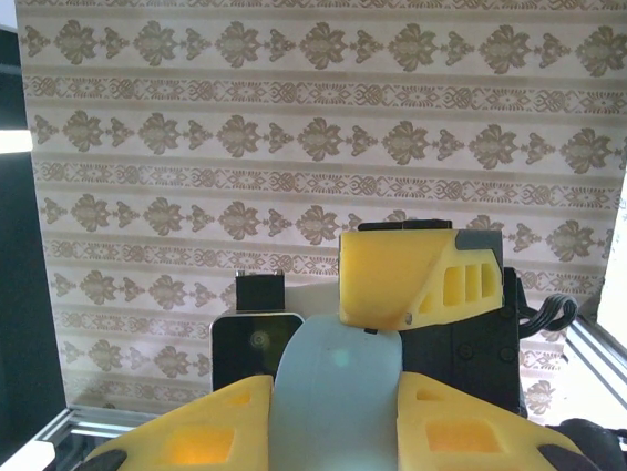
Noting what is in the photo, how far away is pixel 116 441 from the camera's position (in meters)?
0.07

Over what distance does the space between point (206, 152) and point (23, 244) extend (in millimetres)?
1966

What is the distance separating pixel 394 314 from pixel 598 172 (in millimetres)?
695

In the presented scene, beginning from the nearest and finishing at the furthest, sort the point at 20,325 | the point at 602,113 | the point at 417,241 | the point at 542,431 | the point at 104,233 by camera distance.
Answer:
the point at 542,431 → the point at 417,241 → the point at 602,113 → the point at 104,233 → the point at 20,325

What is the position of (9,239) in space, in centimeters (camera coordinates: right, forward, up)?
(-153.8, 220.8, -2.2)

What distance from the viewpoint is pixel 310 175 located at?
714mm

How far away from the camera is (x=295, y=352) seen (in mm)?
90

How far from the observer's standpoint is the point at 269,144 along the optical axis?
2.336 ft

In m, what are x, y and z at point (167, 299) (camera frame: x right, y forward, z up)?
(-0.270, 0.808, -0.119)

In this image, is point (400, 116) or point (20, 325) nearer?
point (400, 116)

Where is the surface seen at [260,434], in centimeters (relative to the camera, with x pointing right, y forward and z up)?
(-0.9, 7.4, -3.4)

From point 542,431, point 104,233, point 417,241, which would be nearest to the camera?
point 542,431

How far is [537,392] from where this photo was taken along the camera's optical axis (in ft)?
2.43

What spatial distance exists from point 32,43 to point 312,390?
0.88 metres

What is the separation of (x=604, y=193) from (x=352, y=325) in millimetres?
710

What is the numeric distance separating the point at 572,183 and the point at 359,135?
1.111 feet

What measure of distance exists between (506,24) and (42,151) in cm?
79.9

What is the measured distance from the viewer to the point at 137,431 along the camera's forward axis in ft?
0.23

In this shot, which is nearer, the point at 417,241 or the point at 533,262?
the point at 417,241

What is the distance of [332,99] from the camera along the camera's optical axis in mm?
680

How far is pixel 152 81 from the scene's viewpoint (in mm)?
716

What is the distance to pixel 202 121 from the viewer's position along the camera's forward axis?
2.359 feet

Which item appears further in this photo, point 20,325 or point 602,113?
point 20,325
